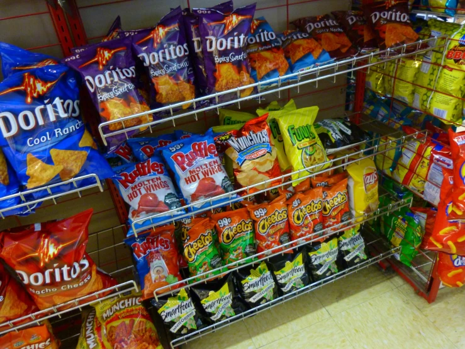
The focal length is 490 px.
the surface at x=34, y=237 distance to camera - 116 cm
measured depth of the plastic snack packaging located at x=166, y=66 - 113 cm
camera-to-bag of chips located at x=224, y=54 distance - 114 cm
